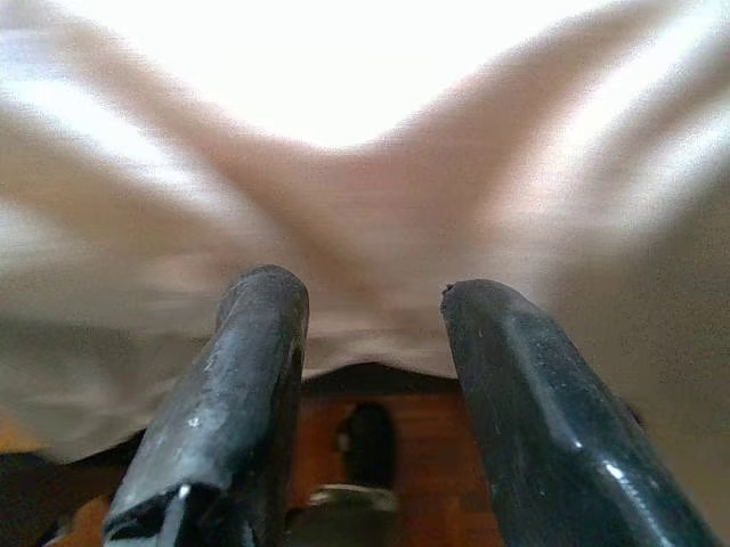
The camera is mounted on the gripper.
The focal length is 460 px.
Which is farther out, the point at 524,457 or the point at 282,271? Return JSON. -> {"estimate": "point at 282,271"}
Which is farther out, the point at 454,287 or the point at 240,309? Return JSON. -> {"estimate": "point at 454,287"}
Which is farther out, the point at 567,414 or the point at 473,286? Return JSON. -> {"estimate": "point at 473,286"}
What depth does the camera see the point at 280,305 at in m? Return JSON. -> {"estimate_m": 0.076}
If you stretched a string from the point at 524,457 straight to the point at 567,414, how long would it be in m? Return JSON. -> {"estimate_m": 0.011}
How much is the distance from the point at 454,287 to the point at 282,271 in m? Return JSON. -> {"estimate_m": 0.039}
